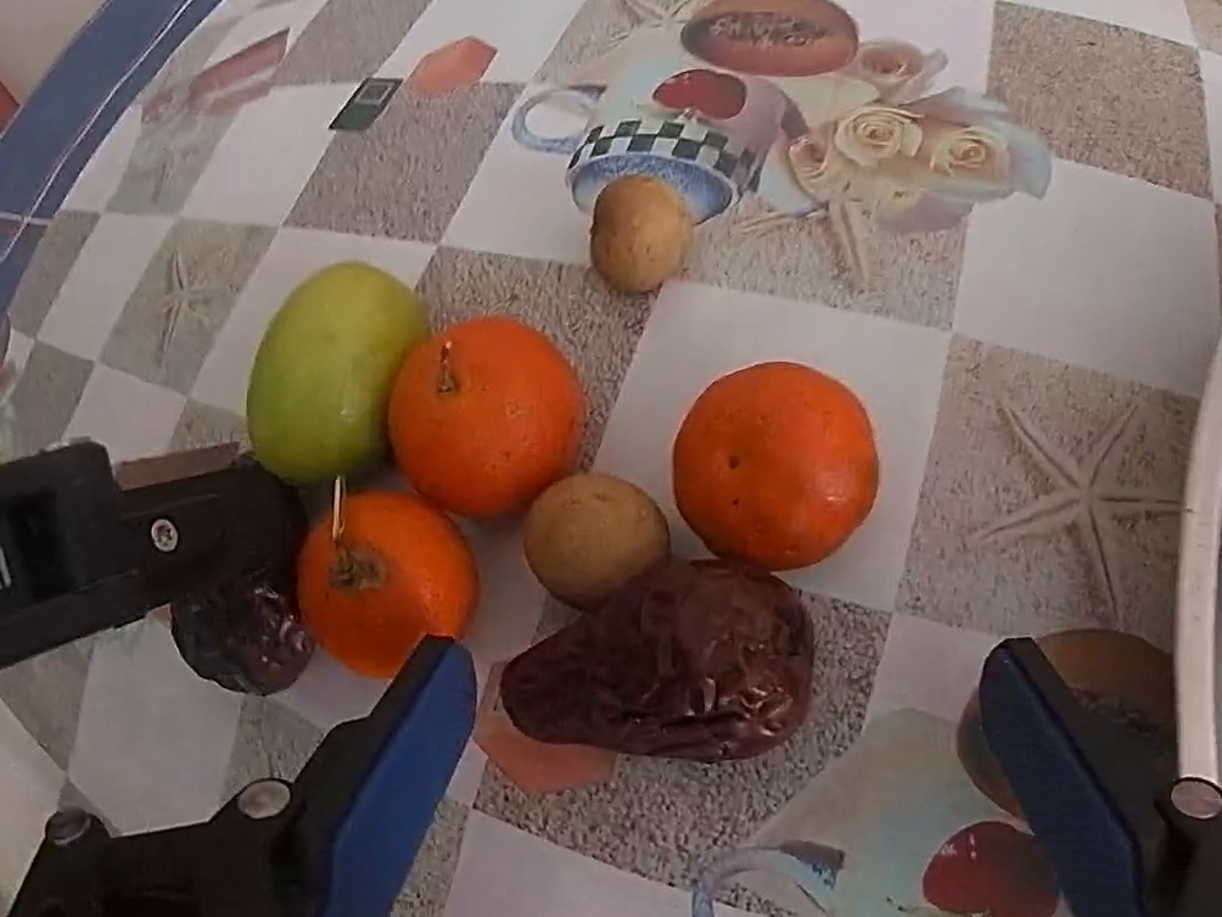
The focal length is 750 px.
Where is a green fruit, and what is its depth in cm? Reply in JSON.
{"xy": [336, 344], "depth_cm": 13.6}
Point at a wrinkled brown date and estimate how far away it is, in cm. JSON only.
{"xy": [695, 663], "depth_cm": 10.7}
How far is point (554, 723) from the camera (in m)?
0.118
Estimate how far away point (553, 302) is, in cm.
17.3
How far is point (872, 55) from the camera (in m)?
0.190
